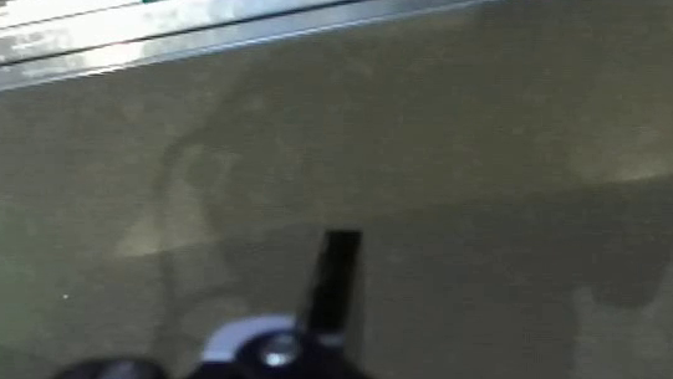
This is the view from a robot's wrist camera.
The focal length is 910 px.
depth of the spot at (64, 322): 494mm.
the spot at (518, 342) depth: 452mm.
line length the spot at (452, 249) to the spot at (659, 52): 134mm.
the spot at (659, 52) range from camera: 375mm.
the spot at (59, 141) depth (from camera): 445mm.
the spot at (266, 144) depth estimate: 428mm.
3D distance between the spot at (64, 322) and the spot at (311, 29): 212mm.
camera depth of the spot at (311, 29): 400mm.
